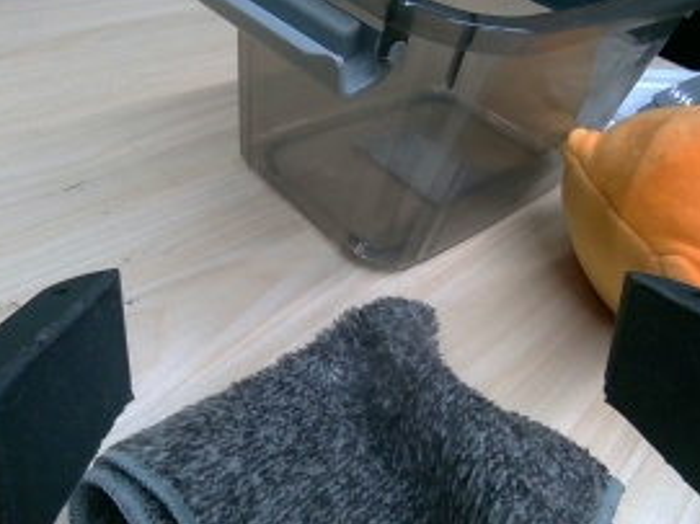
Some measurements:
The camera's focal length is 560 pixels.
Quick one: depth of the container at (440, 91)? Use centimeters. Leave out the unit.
20.6
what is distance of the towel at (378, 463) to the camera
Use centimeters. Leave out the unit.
17.2
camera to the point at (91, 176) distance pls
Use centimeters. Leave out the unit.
28.0
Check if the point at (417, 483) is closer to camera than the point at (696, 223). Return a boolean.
true
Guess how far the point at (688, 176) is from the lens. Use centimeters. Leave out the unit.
23.3
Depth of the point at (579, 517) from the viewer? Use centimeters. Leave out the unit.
14.8
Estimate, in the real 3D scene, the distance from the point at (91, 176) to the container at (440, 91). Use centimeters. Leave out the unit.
18.3
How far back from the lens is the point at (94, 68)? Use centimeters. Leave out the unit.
35.7
